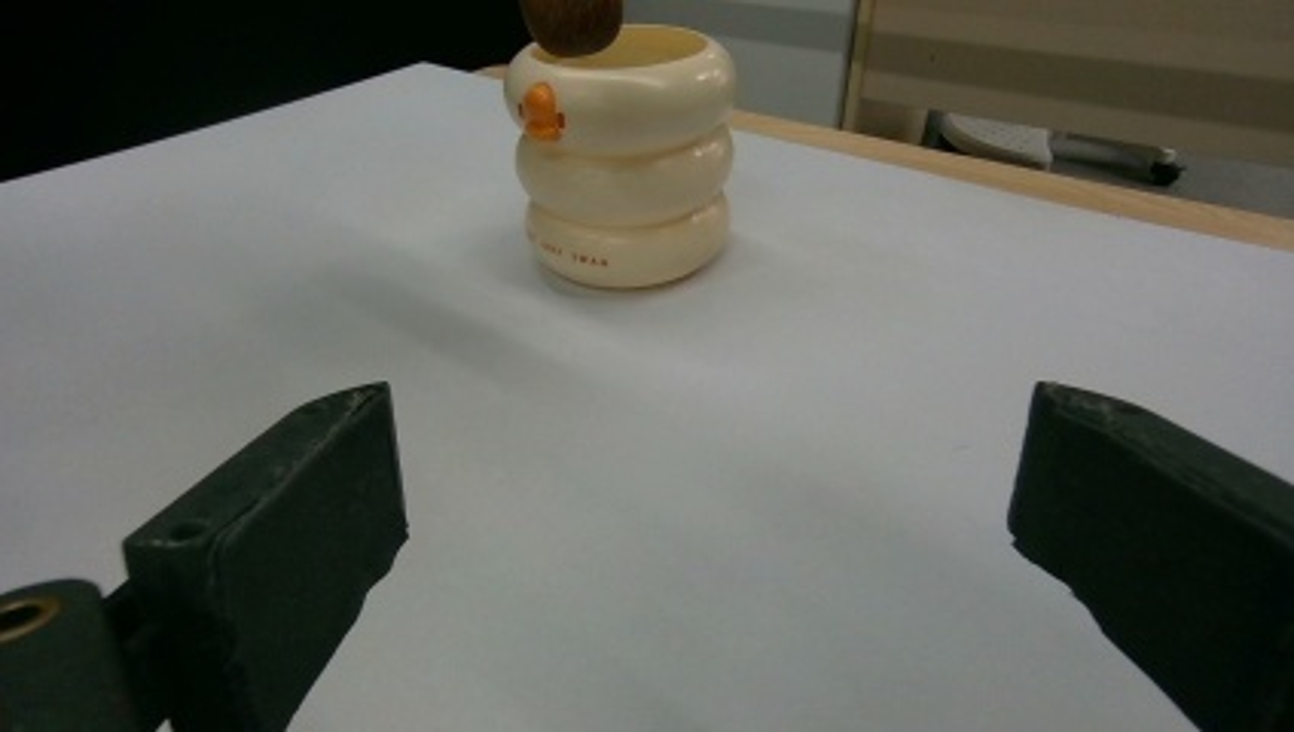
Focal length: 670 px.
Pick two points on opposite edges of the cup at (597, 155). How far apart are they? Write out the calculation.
Real size ≈ 9.5 cm
Endpoints: (517, 155), (730, 155)
Size in pixels = 730 - 517 = 213 px
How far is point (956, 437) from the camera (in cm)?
23.5
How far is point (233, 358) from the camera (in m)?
0.29
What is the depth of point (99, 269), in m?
0.35
